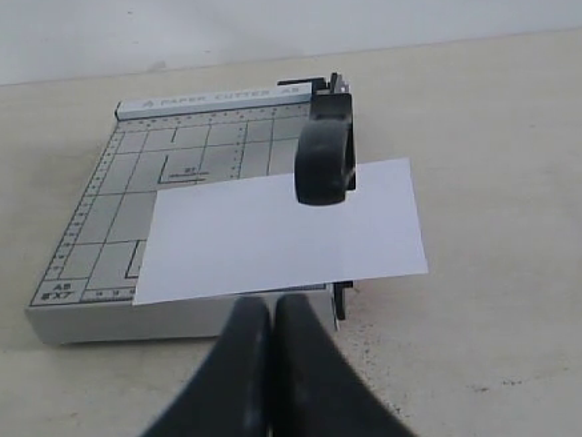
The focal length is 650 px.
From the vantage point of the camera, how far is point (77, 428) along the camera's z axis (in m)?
0.359

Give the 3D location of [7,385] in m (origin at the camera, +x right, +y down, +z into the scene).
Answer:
(-0.164, 0.096, 0.387)

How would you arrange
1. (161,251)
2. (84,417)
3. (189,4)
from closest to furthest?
(84,417) < (161,251) < (189,4)

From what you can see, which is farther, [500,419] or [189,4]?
[189,4]

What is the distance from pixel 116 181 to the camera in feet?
1.522

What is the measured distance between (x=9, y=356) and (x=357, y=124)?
311 millimetres

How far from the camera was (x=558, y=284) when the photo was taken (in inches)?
15.26

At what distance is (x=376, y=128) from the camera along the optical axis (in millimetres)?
537

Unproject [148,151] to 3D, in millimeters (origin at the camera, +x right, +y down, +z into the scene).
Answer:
(-108, -51, 490)

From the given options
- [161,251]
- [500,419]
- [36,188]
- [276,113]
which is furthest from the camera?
[36,188]

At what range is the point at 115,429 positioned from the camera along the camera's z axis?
1.165 feet

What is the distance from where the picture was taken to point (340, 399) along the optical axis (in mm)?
84

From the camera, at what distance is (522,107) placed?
53.1 centimetres

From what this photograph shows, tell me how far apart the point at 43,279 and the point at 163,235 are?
7.5 cm

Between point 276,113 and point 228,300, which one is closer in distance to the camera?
point 228,300

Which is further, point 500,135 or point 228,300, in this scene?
point 500,135

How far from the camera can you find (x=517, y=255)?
1.342 feet

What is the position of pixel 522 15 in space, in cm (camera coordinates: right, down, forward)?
(21.7, -19.1, 61.2)

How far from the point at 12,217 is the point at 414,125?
1.075 ft

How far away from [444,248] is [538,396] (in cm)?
11.2

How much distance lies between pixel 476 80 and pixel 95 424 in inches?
16.18

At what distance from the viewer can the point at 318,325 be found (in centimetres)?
10.3

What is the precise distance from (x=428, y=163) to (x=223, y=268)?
194mm
